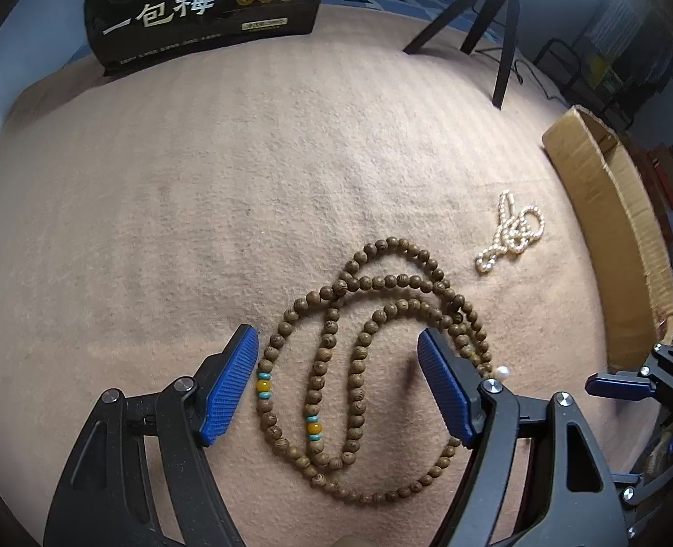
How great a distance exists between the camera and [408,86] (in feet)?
0.65

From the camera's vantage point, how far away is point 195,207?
13.1 centimetres

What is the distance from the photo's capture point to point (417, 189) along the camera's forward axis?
0.519 feet

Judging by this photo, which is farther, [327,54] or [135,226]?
[327,54]

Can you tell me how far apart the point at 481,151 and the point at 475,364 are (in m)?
0.17

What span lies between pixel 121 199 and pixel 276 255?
0.11 meters

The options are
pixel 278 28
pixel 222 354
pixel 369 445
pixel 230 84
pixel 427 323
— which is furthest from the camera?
pixel 278 28

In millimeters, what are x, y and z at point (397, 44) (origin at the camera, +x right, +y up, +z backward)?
(72, 265, -228)

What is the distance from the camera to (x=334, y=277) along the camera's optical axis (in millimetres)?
133

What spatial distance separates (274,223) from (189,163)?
0.07 m

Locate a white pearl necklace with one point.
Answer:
[511, 232]

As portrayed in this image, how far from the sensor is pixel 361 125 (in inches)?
6.62

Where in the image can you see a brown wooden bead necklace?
(360,357)

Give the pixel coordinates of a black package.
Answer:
[201,20]

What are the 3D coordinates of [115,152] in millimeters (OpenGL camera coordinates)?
(-158, 83, -132)

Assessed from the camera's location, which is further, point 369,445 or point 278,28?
point 278,28

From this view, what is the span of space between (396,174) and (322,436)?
0.499 ft

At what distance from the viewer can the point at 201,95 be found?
6.19 inches

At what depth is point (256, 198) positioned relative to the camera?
5.47 inches

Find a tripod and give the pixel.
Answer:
(506, 50)

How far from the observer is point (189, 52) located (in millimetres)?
175
